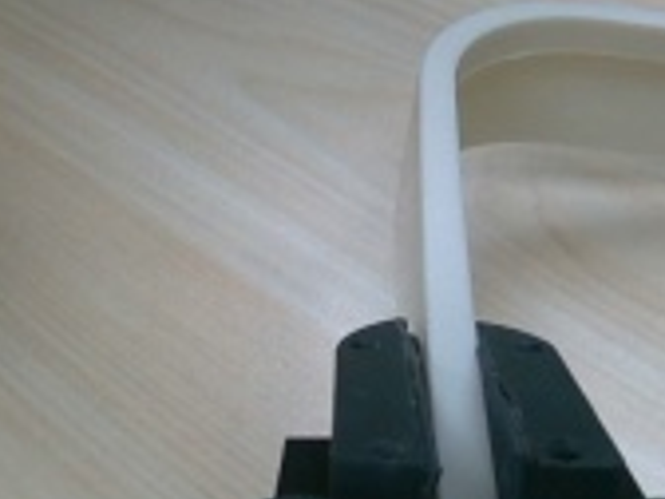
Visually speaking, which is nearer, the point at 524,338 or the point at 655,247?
the point at 524,338

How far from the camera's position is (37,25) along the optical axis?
278 mm

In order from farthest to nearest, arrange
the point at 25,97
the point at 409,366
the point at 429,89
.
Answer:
the point at 25,97
the point at 429,89
the point at 409,366

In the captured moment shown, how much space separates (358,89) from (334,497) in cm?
18.3

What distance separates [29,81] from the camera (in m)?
0.26

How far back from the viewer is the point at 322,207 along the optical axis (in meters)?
0.21

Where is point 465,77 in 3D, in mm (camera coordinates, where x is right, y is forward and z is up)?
(26, 170, 33)

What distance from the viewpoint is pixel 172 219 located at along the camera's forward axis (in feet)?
0.71

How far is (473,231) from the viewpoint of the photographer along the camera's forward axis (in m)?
0.21

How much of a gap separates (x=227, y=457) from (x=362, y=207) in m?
0.07

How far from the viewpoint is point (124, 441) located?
0.568 feet

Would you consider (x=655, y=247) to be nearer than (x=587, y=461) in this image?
No

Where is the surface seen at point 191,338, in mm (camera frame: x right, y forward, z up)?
(-31, 190, -20)

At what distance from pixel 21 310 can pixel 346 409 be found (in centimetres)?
13.6

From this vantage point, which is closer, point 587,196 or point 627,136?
point 627,136

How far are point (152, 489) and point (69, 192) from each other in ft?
0.30

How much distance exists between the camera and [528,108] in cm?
18.1

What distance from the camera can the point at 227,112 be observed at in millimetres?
242

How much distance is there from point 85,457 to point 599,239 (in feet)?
0.41

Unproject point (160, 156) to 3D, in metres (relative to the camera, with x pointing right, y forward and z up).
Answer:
(-0.045, 0.232, 0.024)

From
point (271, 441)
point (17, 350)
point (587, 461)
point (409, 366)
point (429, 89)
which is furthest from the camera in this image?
point (17, 350)

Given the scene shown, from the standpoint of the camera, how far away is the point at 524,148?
22.4 centimetres

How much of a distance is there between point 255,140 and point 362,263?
0.05m
